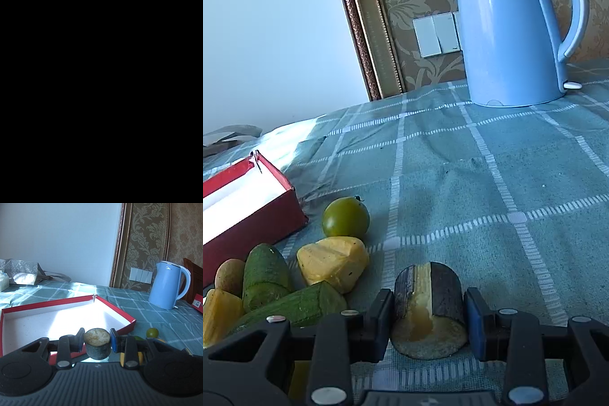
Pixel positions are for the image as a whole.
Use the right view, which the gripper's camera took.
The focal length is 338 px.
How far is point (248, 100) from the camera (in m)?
0.729
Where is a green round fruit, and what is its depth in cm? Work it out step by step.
Location: (346, 218)
Edges: (322, 215), (370, 219)
Span in the image = √((370 - 322)² + (219 - 215)²) = 48 px
Physical span ≈ 3.5 cm
Depth = focal length · physical span / span in the image = 338 · 3.5 / 48 = 24.6 cm
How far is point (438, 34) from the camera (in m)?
0.641
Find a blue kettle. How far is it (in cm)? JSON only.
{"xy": [514, 26], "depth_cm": 37.6}
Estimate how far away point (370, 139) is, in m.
0.432
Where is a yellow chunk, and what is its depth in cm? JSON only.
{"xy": [334, 263], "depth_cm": 18.7}
